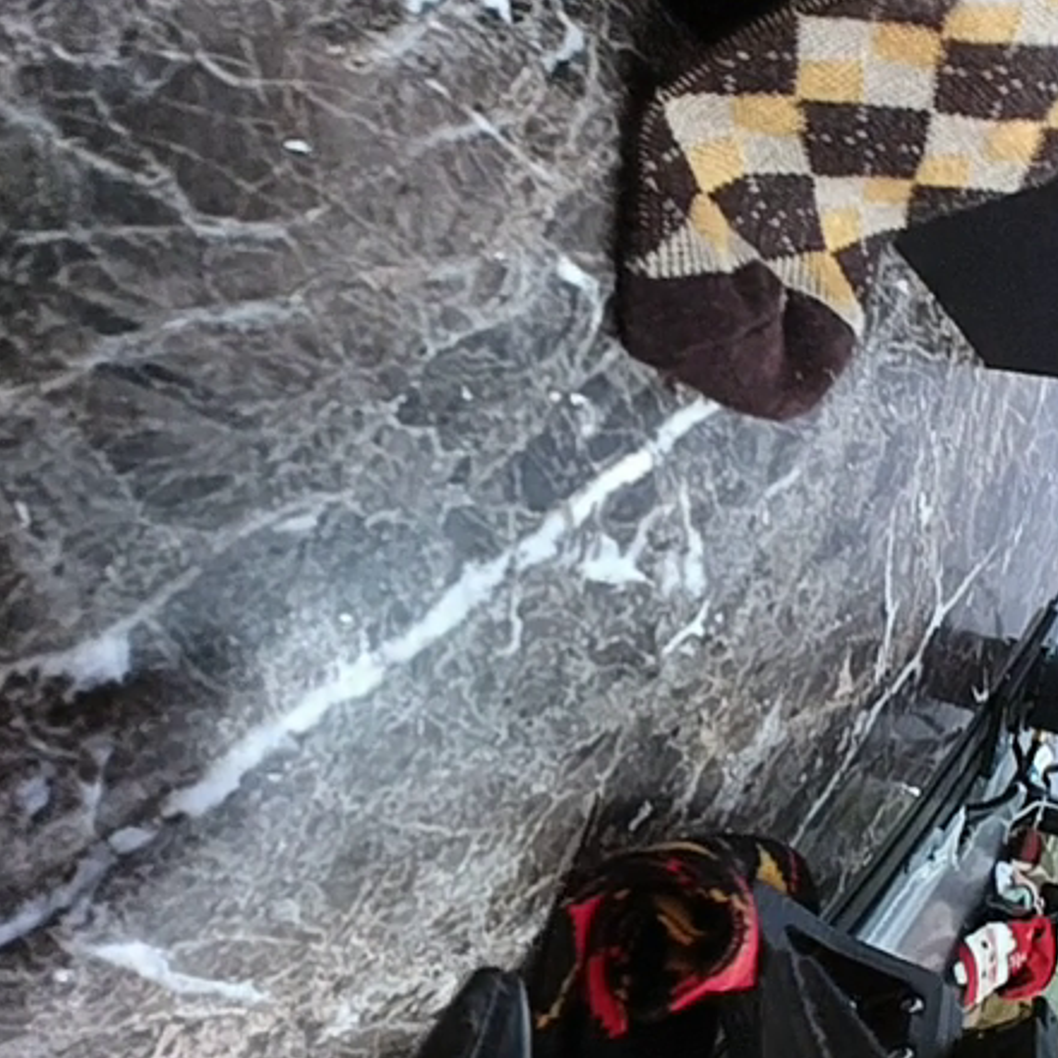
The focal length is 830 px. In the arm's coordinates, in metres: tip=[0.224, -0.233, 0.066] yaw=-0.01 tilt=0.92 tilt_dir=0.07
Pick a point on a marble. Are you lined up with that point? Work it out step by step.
Marble: at (320, 584)
Spot straight below the gripper: (371, 828)
Gap right in the image ≈ 0.000 m
Gap up in the image ≈ 0.043 m
Image right, in the arm's axes = (cos(yaw), sin(yaw)) = (cos(-0.01), sin(-0.01)) = (1.000, -0.010)
Image up, in the arm's axes = (-sin(yaw), cos(yaw)) = (0.010, 1.000)
Move = gap right * image right + gap up * image up = 0.000 * (1.000, -0.010) + 0.043 * (0.010, 1.000) = (0.000, 0.043) m
New position = tip + move = (0.224, -0.233) + (0.000, 0.043) = (0.224, -0.190) m
Length of the move = sqrt(0.000^2 + 0.043^2) = 0.043 m
Lined up (within 0.02 m)? 0.043 >= 0.02, so no
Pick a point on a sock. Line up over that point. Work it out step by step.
Sock: at (874, 109)
Spot straight below the gripper: (371, 828)
Gap right in the image ≈ 0.093 m
Gap up in the image ≈ 0.113 m
Image right, in the arm's axes = (cos(yaw), sin(yaw)) = (cos(-0.01), sin(-0.01)) = (1.000, -0.010)
Image up, in the arm's axes = (-sin(yaw), cos(yaw)) = (0.010, 1.000)
Move = gap right * image right + gap up * image up = 0.093 * (1.000, -0.010) + 0.113 * (0.010, 1.000) = (0.094, 0.112) m
New position = tip + move = (0.224, -0.233) + (0.094, 0.112) = (0.318, -0.121) m
Length of the move = sqrt(0.094^2 + 0.112^2) = 0.146 m
Lined up before moving (within 0.02 m)? 0.146 >= 0.02, so no
